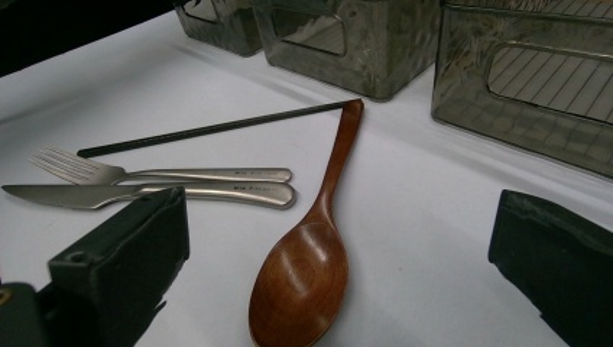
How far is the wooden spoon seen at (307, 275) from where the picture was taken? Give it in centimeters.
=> 14.5
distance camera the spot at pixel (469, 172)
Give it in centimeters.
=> 17.9
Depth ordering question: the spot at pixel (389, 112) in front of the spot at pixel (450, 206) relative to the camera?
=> no
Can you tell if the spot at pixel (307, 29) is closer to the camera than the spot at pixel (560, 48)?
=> no
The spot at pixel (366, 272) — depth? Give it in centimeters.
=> 14.9
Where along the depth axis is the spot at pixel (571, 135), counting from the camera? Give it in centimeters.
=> 16.1
